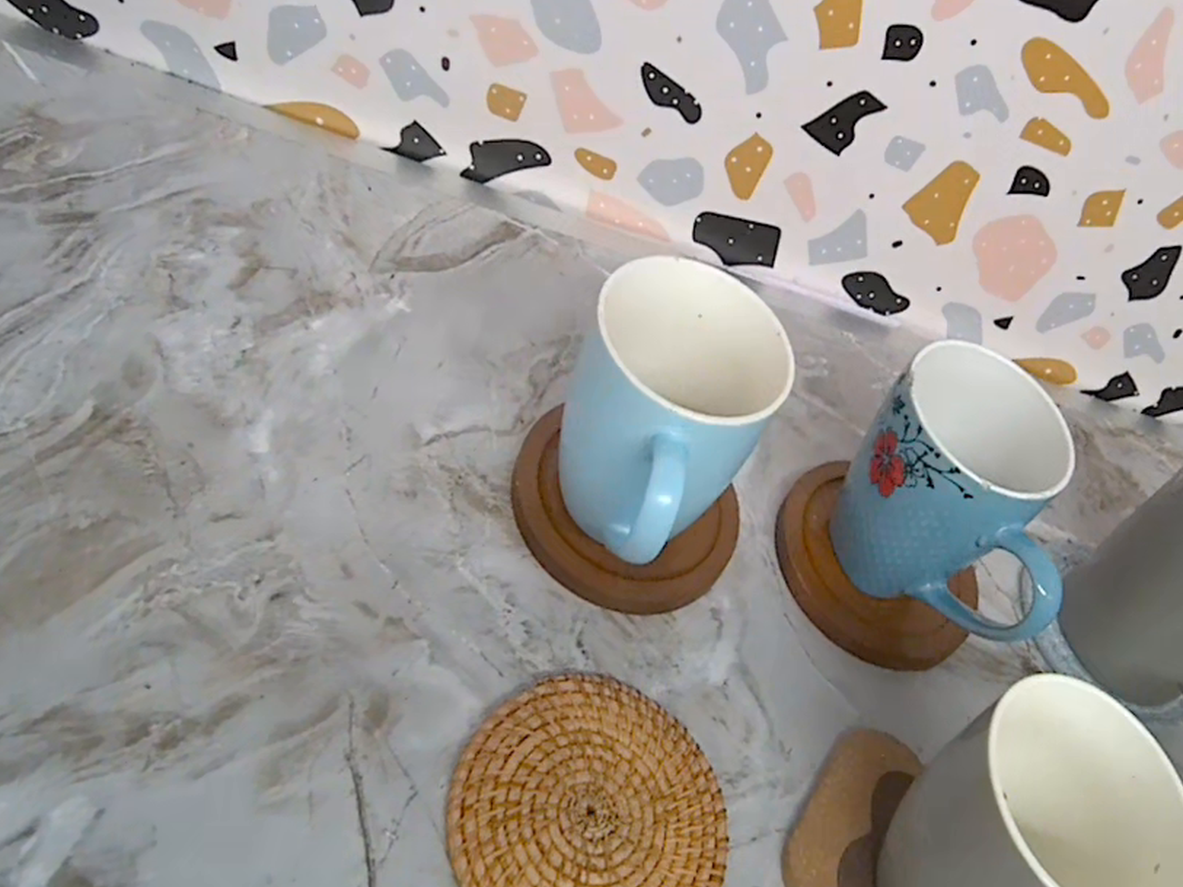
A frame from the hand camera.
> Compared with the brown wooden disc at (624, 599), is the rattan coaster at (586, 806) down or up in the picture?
Down.
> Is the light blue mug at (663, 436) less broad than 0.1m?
Yes.
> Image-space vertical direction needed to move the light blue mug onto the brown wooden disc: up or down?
Down.
